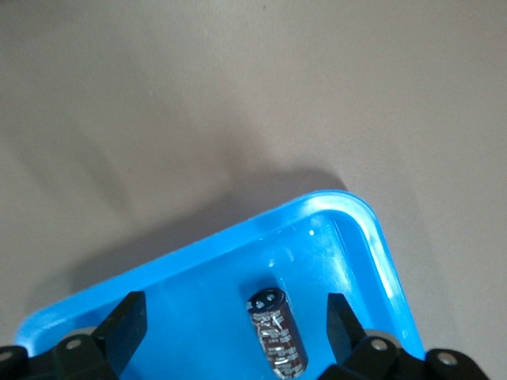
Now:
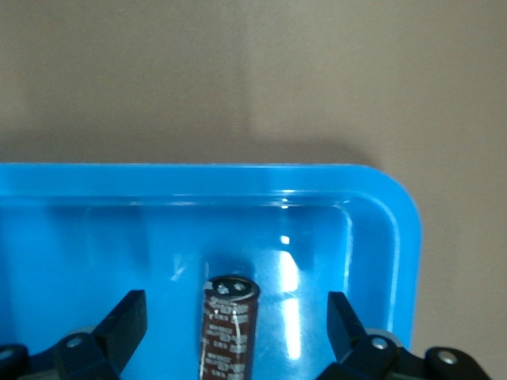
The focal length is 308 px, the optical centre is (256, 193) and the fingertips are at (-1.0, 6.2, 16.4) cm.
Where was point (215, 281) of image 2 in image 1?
[253, 300]
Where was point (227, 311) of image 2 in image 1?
[268, 319]
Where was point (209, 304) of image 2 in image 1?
[254, 319]
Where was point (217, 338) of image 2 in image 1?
[269, 337]
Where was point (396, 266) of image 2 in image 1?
[374, 257]
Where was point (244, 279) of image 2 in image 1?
[271, 289]
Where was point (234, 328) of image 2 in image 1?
[277, 327]
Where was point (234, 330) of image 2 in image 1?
[277, 328]
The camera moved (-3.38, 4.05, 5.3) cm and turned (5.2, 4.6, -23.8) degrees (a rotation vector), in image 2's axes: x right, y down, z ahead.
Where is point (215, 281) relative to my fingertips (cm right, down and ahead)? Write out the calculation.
Match in image 1: (253, 300)
Lens distortion: small
With the camera's turn undone = (253, 300) rotated by (-5.2, -4.6, 23.8) degrees = (177, 317)
Parallax in x = 177 - 215 = -38 px
Pixels from centre = 177 - 256 = -79 px
Depth = (focal length * move right - pixels from centre * move ahead) / parallax = (308 * (-3.38) - (-79) * 5.3) / (-38) = (-1041.04 - (-418.7)) / (-38) = -622.34 / (-38) = 16.4 cm
Right of the camera = (x - centre x) * depth / focal length = (215 - 256) * 16.4 / 308 = -2.2 cm
Down from the camera = (y - centre y) * depth / focal length = (281 - 193) * 16.4 / 308 = 4.7 cm
From the fingertips = (right, down, depth) - fingertips = (-2.2, 4.7, 16.4) - (-1.0, 6.2, 16.4) = (-1.2, -1.5, 0.0) cm
Between the fingers? maybe
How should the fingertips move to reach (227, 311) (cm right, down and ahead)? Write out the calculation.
Match in image 1: (268, 319)
Lens distortion: small
With the camera's turn undone = (268, 319) rotated by (-5.2, -4.6, 23.8) degrees = (184, 342)
Parallax in x = 184 - 227 = -43 px
Pixels from centre = 184 - 256 = -72 px
Depth = (focal length * move right - pixels from centre * move ahead) / parallax = (308 * (-3.38) - (-72) * 5.3) / (-43) = (-1041.04 - (-381.6)) / (-43) = -659.44 / (-43) = 15.3 cm
Right of the camera = (x - centre x) * depth / focal length = (227 - 256) * 15.3 / 308 = -1.4 cm
Down from the camera = (y - centre y) * depth / focal length = (311 - 193) * 15.3 / 308 = 5.9 cm
From the fingertips = (right, down, depth) - fingertips = (-1.4, 5.9, 15.3) - (-1.0, 6.2, 16.4) = (-0.4, -0.3, -1.1) cm
Between the fingers? yes
